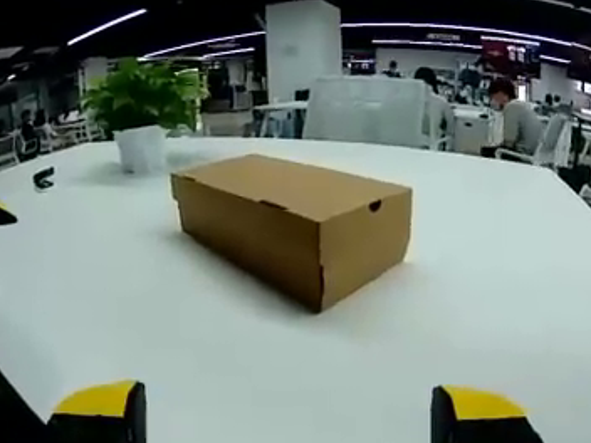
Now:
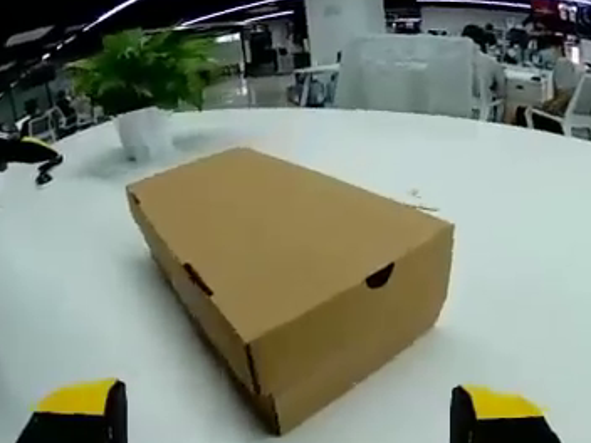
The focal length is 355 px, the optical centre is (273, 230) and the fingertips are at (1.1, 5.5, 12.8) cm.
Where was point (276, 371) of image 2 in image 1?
[329, 249]
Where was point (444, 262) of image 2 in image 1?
[407, 212]
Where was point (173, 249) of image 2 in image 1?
[244, 196]
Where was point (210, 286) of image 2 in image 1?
[280, 206]
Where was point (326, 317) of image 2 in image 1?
[352, 222]
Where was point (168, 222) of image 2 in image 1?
[228, 187]
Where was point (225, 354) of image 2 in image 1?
[272, 263]
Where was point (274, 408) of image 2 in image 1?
[322, 280]
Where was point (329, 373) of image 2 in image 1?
[350, 268]
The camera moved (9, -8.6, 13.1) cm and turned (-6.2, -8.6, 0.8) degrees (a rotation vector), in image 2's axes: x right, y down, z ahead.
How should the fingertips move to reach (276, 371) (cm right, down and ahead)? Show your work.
Same point in image 1: (329, 249)
Lens distortion: small
With the camera's turn undone = (329, 249) rotated by (6.2, 8.6, -0.8) degrees = (385, 209)
Shift in y = 209 - 371 = -162 px
Pixels from centre = 209 - 230 = -21 px
Depth = (focal length · move down - pixels from centre · move ahead) / shift = (355 · (-8.6) - (-21) · 13.1) / (-162) = (-3053 - (-275.1)) / (-162) = -2777.9 / (-162) = 17.1 cm
Right of the camera ≈ 0.1 cm
Down from the camera ≈ 7.3 cm
Offset = (right, down, depth) - fingertips = (0.1, 7.3, 17.1) - (1.1, 5.5, 12.8) = (-1.0, 1.8, 4.3) cm
Would the fingertips close on that exact spot? no
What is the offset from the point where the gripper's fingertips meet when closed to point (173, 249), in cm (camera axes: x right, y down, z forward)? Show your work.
Same point in image 1: (244, 196)
Lens distortion: small
With the camera's turn undone = (244, 196) rotated by (6.2, 8.6, -0.8) degrees = (297, 157)
Shift in x = 297 - 173 = 124 px
Pixels from centre = 297 - 273 = 24 px
Depth = (focal length · move right - pixels from centre · move ahead) / shift = (355 · 9 - 24 · 13.1) / 124 = (3195 - 314.4) / 124 = 2880.6 / 124 = 23.2 cm
Right of the camera = (x - centre x) · depth / focal length = (173 - 273) · 23.2 / 355 = -6.5 cm
Down from the camera = (y - centre y) · depth / focal length = (249 - 230) · 23.2 / 355 = 1.2 cm
Offset = (right, down, depth) - fingertips = (-6.5, 1.2, 23.2) - (1.1, 5.5, 12.8) = (-7.6, -4.3, 10.4) cm
Would the fingertips close on that exact spot? no
